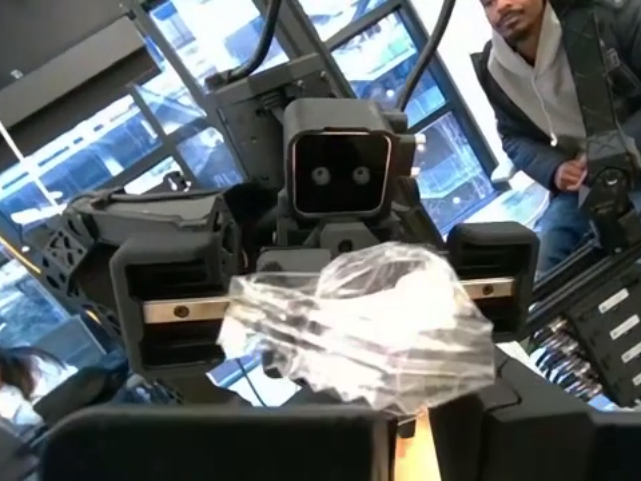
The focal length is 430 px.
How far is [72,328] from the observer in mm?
2571

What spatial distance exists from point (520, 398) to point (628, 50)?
3.761ft

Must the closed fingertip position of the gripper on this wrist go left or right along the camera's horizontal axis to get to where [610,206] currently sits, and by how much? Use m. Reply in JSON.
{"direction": "right", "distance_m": 0.360}

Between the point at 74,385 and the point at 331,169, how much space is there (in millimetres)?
2144

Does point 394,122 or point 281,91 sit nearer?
point 394,122

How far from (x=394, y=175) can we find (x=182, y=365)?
5.03 inches

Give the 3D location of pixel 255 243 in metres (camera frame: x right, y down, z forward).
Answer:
(-0.042, 0.002, 0.293)

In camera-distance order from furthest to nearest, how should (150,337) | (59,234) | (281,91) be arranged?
(59,234)
(281,91)
(150,337)

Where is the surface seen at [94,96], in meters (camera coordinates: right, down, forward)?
(-1.426, -0.913, 2.908)

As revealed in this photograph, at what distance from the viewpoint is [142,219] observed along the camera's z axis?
0.387m

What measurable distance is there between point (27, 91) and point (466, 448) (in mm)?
3400

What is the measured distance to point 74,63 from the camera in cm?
280.5

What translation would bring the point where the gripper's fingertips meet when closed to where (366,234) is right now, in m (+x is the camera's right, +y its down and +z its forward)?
(0.000, -0.023, 0.098)

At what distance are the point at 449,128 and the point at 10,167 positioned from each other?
2888 mm

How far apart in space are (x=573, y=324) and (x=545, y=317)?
0.126ft

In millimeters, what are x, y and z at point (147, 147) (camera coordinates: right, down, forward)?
(-1140, -618, 3017)

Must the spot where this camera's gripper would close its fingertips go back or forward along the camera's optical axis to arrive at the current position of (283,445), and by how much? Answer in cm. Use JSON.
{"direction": "back", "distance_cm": 7.1}

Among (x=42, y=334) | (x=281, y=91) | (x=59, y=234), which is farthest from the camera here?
(x=42, y=334)

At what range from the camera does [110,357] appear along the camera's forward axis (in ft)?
7.024

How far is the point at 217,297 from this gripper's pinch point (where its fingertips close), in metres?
0.113

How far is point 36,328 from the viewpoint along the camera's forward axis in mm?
3230

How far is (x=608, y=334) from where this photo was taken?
545 mm

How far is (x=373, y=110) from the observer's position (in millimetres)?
204

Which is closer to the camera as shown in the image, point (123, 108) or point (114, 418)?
point (114, 418)

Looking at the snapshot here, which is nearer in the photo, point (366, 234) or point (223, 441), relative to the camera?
point (223, 441)

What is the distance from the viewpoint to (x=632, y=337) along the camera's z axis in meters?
0.548

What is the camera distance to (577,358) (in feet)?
1.861
